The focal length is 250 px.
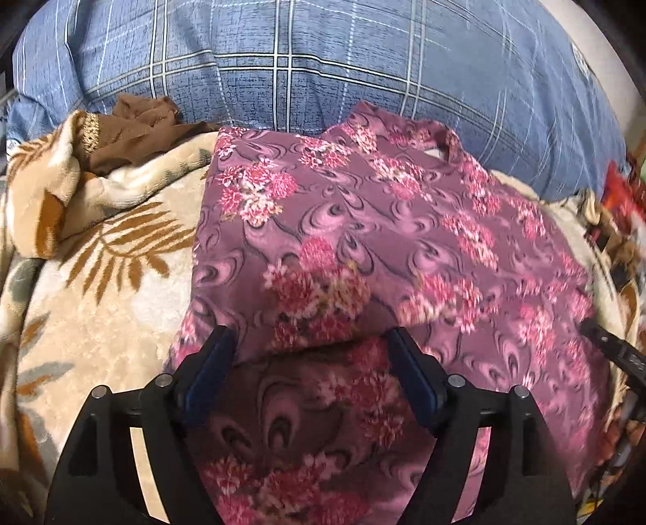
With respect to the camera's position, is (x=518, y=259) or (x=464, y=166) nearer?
(x=518, y=259)

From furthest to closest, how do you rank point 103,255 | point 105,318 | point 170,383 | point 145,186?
1. point 145,186
2. point 103,255
3. point 105,318
4. point 170,383

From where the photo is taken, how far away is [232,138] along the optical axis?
7.01 inches

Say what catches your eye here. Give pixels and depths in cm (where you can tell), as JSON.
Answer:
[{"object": "blue checked pillow", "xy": [323, 61], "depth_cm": 18.1}, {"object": "small mauve garment", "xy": [404, 250]}]

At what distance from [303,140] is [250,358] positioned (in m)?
0.171

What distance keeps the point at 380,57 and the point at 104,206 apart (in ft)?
0.937

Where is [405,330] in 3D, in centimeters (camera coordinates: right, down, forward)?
(4.2, 3.0, 10.5)

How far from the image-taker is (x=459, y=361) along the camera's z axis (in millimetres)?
109

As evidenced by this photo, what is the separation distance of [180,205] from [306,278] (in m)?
0.115

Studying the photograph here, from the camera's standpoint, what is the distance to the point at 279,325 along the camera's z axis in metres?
0.109

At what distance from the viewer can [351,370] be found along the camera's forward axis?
0.363 feet

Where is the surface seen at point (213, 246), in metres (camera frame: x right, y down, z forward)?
(-0.052, -0.010, 0.125)

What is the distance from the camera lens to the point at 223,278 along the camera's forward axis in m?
0.114

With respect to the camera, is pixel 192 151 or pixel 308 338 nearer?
pixel 308 338

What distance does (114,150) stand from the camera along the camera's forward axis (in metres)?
0.136

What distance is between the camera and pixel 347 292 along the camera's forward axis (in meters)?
0.120

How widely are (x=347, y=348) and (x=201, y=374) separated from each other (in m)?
0.070

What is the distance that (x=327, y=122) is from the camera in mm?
224
